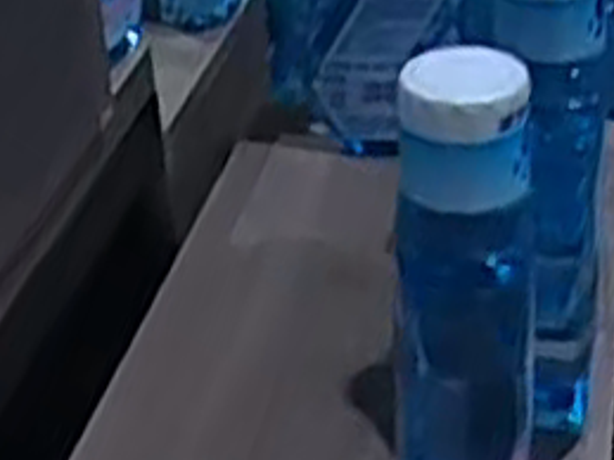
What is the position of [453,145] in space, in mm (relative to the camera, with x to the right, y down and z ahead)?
(40, -23, 424)

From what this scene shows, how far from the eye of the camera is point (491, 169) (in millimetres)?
433

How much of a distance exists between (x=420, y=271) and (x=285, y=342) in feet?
0.666

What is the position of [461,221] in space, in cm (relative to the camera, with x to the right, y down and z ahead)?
(4.4, -0.2, 44.0)

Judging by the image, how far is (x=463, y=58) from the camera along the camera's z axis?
16.80 inches

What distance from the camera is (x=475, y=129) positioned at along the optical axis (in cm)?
42.0

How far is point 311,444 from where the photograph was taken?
594mm

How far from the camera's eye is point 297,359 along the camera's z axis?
2.090 feet

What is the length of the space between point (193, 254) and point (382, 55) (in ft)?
0.454

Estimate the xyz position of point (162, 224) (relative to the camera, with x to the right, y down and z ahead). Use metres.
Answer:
(-0.064, -0.003, 0.694)

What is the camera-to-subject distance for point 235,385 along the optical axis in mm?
624

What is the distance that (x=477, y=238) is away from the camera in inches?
17.45

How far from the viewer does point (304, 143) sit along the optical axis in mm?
793

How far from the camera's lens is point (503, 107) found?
419 millimetres
